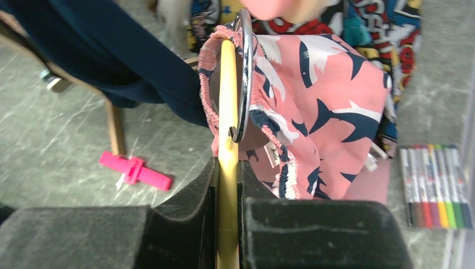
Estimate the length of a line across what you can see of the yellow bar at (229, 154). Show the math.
Physical span: about 1.1 cm
Edges: (218, 154), (237, 154)
Span in pixels = 237 - 218 = 19 px
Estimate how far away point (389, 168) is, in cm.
44.1
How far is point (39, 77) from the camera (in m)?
0.557
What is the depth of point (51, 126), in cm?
52.8
